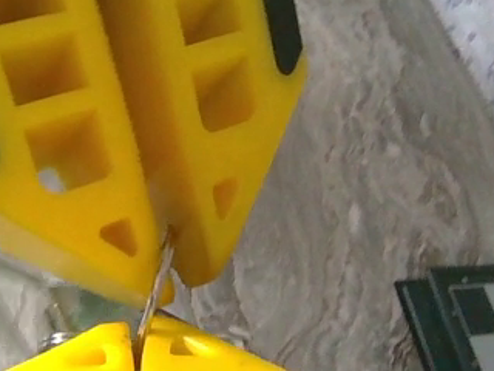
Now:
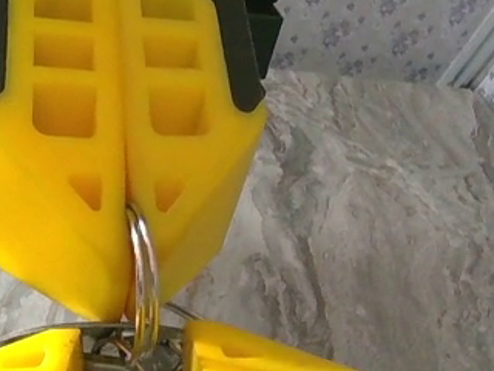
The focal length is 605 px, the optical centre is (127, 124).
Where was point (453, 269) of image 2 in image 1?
[344, 106]
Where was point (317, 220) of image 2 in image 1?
hidden
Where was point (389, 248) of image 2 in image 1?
hidden
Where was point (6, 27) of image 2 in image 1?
moved
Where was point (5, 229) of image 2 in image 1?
moved
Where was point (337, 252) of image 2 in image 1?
hidden
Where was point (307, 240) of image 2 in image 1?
hidden
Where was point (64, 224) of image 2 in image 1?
moved
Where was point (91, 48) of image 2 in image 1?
moved
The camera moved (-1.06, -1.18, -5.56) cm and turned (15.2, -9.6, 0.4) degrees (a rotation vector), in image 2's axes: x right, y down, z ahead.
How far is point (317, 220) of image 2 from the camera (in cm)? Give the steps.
In image 1: hidden, so can't triangulate
Depth by eye ~ 63.6 cm
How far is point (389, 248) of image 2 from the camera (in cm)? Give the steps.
In image 1: hidden, so can't triangulate
Depth by eye ~ 62.9 cm
